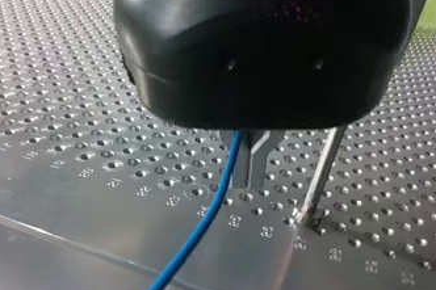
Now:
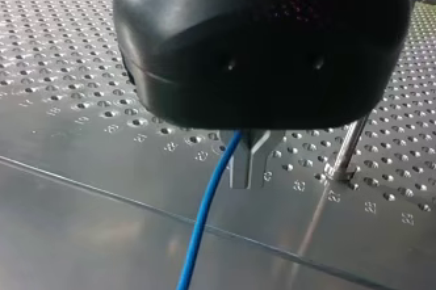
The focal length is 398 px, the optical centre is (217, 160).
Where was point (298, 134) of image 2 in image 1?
[271, 175]
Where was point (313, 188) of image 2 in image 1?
[280, 234]
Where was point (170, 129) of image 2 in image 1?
[144, 171]
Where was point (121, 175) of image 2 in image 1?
[92, 224]
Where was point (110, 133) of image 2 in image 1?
[85, 178]
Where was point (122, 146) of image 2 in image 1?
[96, 192]
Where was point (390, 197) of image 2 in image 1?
[356, 243]
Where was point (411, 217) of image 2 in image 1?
[375, 264]
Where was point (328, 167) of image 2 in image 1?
[296, 211]
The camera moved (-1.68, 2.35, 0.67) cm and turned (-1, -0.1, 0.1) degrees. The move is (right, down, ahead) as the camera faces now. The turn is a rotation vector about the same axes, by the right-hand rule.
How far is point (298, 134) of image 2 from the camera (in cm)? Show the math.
Same point in image 1: (271, 175)
Lens distortion: small
Corrected for the turn = (271, 175) rotated by (1, 0.1, -0.1) degrees = (272, 168)
Disparity in y = 168 - 134 = 34 px
Pixels from centre = 168 - 160 = 8 px
Depth = (focal length * move down - pixels from centre * move ahead) / disparity = (398 * 2.35 - 8 * 0.67) / 34 = (935.3 - 5.36) / 34 = 929.94 / 34 = 27.4 cm
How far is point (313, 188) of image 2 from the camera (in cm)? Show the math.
Same point in image 1: (280, 234)
Lens distortion: small
Corrected for the turn = (280, 234) rotated by (1, 0.1, -0.1) degrees = (281, 227)
Disparity in y = 227 - 188 = 39 px
Pixels from centre = 227 - 160 = 67 px
Depth = (focal length * move down - pixels from centre * move ahead) / disparity = (398 * 2.35 - 67 * 0.67) / 39 = (935.3 - 44.89) / 39 = 890.41 / 39 = 22.8 cm
